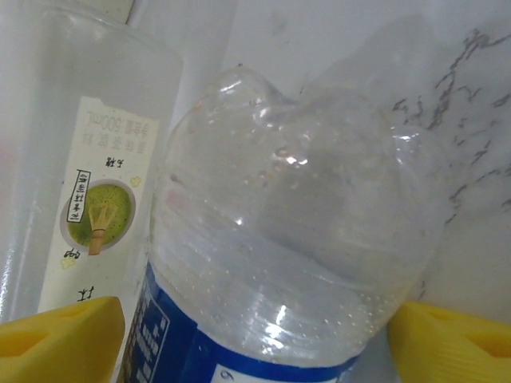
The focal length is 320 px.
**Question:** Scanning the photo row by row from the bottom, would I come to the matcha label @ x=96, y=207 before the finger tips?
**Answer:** no

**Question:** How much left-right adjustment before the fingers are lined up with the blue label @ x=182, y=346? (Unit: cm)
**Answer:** left by 1.8

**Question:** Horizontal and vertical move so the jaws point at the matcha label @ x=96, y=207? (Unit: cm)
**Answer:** left by 6.0; up by 1.8

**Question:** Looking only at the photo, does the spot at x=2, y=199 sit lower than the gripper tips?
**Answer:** no

